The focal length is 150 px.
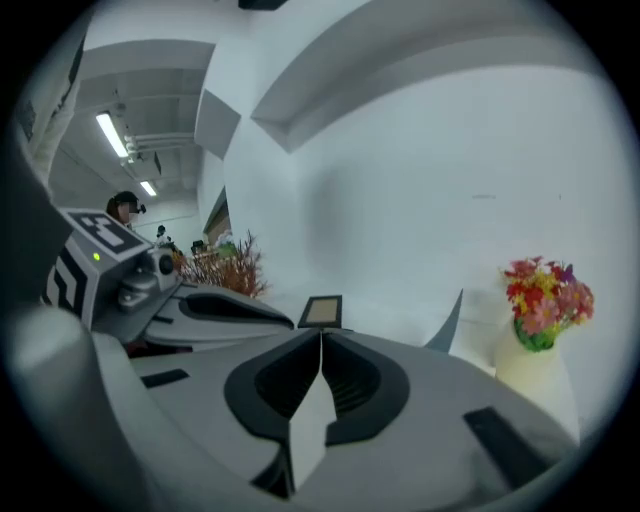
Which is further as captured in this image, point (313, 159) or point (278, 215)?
point (278, 215)

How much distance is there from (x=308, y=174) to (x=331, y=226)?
0.658ft

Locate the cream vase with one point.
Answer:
(531, 374)

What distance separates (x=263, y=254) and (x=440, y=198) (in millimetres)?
518

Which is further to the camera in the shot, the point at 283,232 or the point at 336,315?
the point at 283,232

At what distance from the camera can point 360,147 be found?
1.078ft

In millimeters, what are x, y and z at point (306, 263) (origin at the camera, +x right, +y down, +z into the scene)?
(-60, 34, 616)

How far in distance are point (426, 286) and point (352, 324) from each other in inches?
7.80

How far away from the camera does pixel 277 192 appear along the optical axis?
20.19 inches

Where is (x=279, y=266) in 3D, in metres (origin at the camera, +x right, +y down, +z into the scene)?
(-0.152, 0.041, 0.542)

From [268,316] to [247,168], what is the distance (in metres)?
0.517

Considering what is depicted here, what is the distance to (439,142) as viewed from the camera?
0.208 metres

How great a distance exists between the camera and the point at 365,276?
16.73 inches

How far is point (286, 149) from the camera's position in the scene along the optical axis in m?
0.513

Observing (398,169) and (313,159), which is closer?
(398,169)

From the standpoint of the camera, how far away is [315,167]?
0.451 m

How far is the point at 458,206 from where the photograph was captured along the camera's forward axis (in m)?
0.223

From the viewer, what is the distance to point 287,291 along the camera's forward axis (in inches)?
22.34
